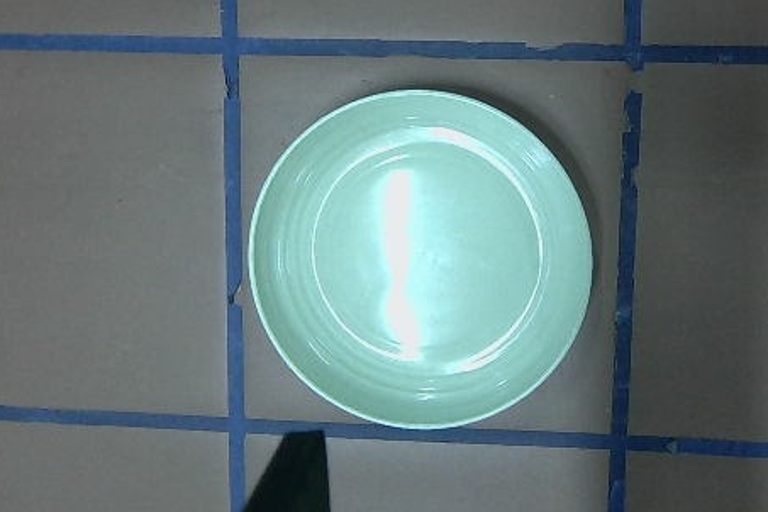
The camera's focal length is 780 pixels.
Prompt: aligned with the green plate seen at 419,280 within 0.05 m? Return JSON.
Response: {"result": false}

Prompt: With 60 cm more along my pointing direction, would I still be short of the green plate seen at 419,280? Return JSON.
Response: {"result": false}

